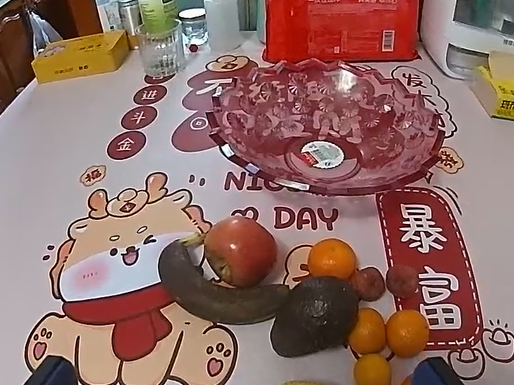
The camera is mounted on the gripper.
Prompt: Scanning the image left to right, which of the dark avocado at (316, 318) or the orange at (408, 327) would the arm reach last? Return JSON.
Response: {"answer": "the orange"}

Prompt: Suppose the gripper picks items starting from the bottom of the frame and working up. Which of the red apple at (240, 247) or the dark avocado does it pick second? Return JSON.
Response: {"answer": "the red apple"}

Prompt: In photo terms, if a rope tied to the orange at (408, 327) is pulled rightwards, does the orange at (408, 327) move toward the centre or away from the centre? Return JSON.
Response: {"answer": "away from the centre"}

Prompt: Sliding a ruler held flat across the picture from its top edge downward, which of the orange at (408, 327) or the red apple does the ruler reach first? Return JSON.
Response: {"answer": "the red apple"}

